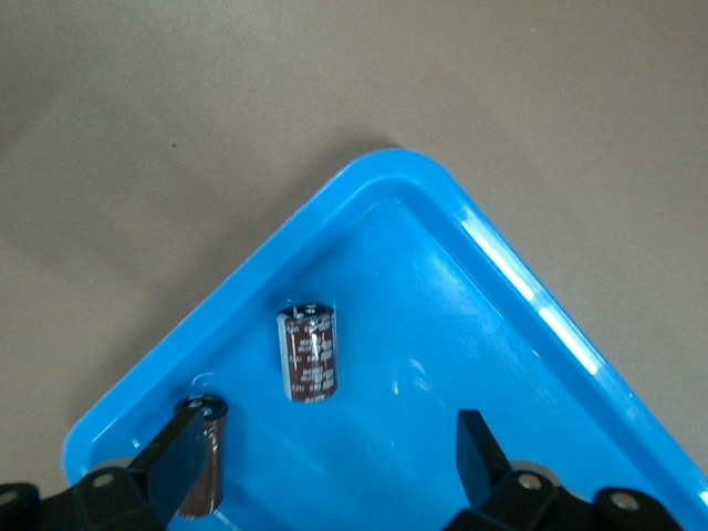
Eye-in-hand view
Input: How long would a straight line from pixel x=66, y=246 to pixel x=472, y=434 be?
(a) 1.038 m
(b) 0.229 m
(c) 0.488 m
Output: b
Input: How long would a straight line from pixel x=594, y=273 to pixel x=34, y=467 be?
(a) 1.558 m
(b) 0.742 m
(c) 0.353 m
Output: c
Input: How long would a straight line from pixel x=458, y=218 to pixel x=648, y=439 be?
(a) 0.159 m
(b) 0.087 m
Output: a
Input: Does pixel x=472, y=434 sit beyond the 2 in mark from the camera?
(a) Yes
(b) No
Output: a
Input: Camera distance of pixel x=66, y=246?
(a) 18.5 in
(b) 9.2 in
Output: b
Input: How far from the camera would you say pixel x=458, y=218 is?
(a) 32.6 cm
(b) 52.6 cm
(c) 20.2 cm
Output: c
